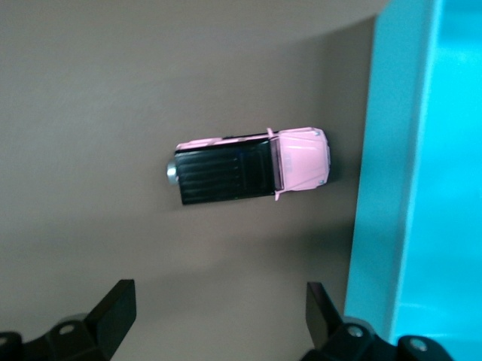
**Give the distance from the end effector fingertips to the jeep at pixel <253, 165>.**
9.4 cm

